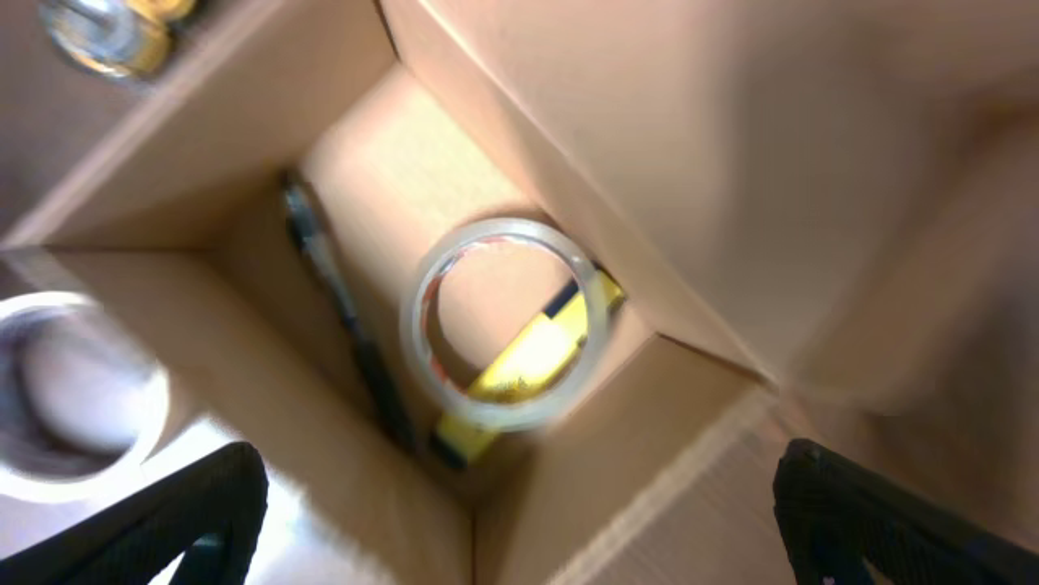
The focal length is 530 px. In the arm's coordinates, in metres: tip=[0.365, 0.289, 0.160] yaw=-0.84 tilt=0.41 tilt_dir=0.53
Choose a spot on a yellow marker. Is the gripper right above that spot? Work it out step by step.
Yellow marker: pixel (536, 358)
Where the gripper would land: (487, 353)
Offset right in the picture ≈ 0.023 m
Offset up in the picture ≈ 0.000 m
Picture right, in the arm's axes = (cos(yaw), sin(yaw)) = (cos(-0.84), sin(-0.84)) = (0.667, -0.745)
Picture up, in the arm's axes = (-sin(yaw), cos(yaw)) = (0.745, 0.667)
Move = offset right × picture right + offset up × picture up = 0.023 × (0.667, -0.745) + 0.000 × (0.745, 0.667) = (0.015, -0.017) m
Goal = tip + move = (0.365, 0.289) + (0.015, -0.017) = (0.380, 0.272) m
Length of the move = √(0.015² + (-0.017)²) = 0.023 m
Lined up (within 0.02 m)? 0.023 ≥ 0.02, so no
